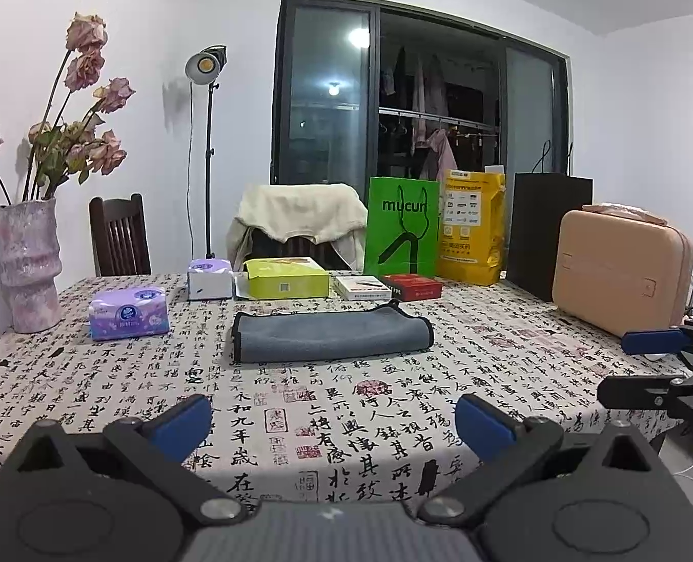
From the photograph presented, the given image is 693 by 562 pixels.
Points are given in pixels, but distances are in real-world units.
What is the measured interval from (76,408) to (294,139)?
2.248m

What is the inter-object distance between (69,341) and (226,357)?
0.953 feet

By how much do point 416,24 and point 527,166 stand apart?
4.542 feet

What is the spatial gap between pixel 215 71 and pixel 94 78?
57.85 inches

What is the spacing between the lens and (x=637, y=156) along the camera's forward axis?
2.773m

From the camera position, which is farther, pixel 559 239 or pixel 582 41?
pixel 582 41

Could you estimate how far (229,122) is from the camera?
2.043 meters

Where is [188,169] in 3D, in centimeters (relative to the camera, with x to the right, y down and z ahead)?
(-84.7, -61.5, 189.6)

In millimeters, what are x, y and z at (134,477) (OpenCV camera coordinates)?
(-47, 43, 67)

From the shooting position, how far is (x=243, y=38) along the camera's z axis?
1.951m

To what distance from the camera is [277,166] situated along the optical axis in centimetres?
228.1

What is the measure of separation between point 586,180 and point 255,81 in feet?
6.332

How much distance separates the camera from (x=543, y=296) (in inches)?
34.84

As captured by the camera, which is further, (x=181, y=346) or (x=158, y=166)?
(x=158, y=166)

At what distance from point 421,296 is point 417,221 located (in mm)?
225

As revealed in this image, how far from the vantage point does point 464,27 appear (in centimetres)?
232.8

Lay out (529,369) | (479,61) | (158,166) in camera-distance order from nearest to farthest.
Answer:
(529,369)
(158,166)
(479,61)

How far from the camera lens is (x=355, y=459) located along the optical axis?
32.0cm

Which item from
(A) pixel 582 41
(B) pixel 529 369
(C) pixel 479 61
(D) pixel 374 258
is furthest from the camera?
(C) pixel 479 61

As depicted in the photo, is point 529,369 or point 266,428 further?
point 529,369

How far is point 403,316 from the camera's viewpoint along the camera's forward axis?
0.632 m

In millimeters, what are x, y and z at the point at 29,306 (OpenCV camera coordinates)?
(-567, 36, 513)

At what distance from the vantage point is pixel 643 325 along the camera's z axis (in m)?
0.545
